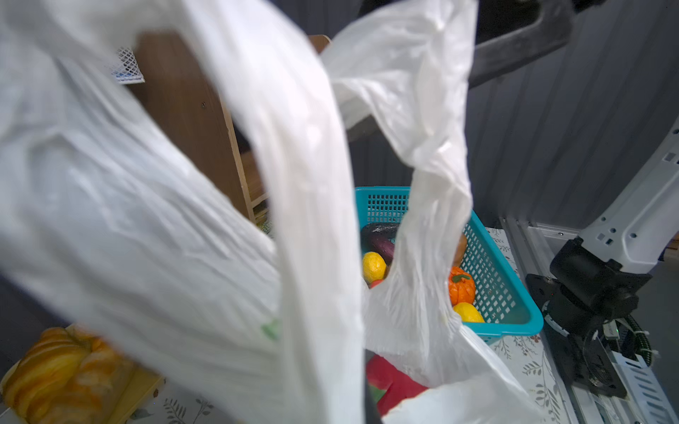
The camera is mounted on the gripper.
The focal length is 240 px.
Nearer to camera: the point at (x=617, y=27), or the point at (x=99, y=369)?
point at (x=99, y=369)

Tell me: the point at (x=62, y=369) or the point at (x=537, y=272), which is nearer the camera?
point at (x=62, y=369)

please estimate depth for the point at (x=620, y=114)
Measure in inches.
18.9

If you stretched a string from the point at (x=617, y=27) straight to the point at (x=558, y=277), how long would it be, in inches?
17.5

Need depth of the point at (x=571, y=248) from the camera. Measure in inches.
13.4

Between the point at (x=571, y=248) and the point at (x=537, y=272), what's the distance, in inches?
7.5

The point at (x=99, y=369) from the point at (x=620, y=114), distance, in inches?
38.7

